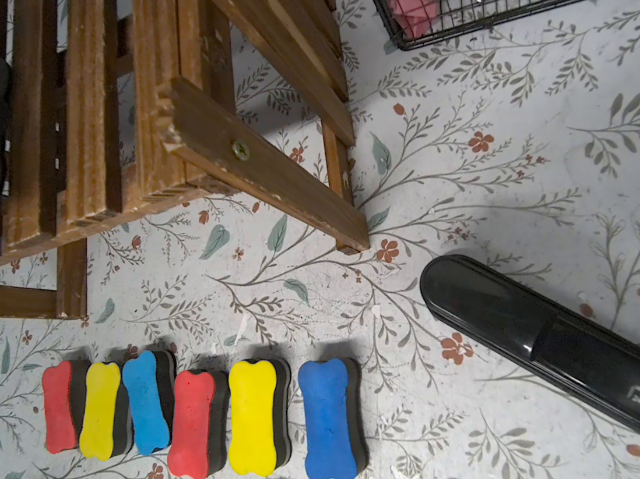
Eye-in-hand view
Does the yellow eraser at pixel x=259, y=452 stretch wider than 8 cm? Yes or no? No.
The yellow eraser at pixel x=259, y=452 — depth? Roughly 26.5 cm.
